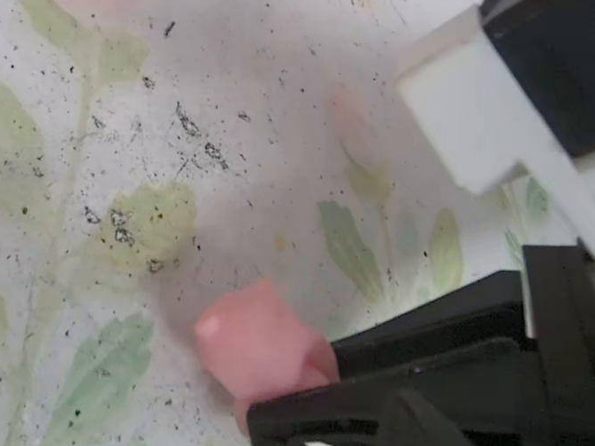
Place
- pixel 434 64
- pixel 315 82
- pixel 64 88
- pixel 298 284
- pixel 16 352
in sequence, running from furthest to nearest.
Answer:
pixel 315 82
pixel 298 284
pixel 64 88
pixel 16 352
pixel 434 64

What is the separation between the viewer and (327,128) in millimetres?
299

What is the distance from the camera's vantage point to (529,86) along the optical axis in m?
0.122

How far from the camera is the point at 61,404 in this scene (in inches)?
6.65

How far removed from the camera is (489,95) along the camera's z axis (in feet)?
0.407

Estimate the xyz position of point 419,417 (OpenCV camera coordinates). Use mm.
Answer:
(16, 25, 100)

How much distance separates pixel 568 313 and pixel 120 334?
120mm

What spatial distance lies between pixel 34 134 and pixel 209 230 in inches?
3.01

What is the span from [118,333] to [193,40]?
114 mm

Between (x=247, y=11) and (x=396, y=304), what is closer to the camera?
(x=247, y=11)

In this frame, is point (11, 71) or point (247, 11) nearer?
point (11, 71)

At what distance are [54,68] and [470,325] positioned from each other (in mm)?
141

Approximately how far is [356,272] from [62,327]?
0.151 meters

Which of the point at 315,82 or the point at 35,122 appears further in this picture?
the point at 315,82

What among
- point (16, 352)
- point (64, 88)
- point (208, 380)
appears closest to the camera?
point (16, 352)

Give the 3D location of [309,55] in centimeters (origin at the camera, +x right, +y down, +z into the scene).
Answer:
(0.6, -7.9, 30.0)

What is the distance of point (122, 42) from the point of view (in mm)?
207

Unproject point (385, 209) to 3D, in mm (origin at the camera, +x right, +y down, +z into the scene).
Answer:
(40, -9, 323)

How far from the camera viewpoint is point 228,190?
23.7 centimetres

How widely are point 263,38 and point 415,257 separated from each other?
132 mm

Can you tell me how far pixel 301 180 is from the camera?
0.899 feet

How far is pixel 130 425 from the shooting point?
18.6cm

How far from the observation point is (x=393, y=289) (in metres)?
0.313
